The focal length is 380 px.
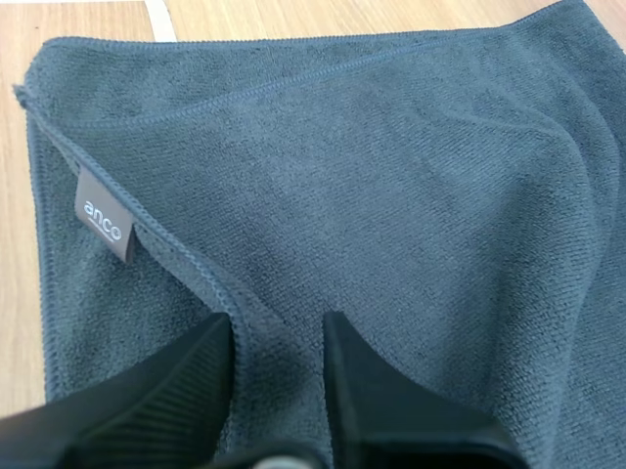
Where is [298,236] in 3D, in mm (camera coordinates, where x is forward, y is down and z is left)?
(176, 2, 9)

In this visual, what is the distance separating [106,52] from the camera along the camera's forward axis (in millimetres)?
188

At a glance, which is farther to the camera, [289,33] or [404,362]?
[289,33]

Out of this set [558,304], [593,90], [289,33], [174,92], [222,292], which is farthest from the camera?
[593,90]

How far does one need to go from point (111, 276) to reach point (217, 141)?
7.9cm

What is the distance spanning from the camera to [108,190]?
13.2 cm

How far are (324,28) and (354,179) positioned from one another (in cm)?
11.3

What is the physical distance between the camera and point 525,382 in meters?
0.151

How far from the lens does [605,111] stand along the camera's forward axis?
9.89 inches

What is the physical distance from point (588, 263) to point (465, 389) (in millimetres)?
80

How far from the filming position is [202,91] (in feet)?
0.643

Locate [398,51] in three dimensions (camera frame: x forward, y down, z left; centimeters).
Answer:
(23.9, -11.5, -5.0)

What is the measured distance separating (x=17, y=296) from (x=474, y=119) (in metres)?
0.244

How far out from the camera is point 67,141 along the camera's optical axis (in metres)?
0.148

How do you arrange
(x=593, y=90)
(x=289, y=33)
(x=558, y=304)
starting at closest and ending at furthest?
1. (x=558, y=304)
2. (x=289, y=33)
3. (x=593, y=90)

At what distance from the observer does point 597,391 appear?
176 mm

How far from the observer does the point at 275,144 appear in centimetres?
19.2

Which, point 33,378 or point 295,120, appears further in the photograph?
point 295,120

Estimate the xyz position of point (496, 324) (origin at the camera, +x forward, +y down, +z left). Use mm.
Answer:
(173, 42, -81)

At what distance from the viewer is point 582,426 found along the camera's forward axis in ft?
0.552

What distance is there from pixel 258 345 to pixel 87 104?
0.476 feet

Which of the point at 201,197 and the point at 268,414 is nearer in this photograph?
the point at 268,414

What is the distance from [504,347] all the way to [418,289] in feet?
0.142
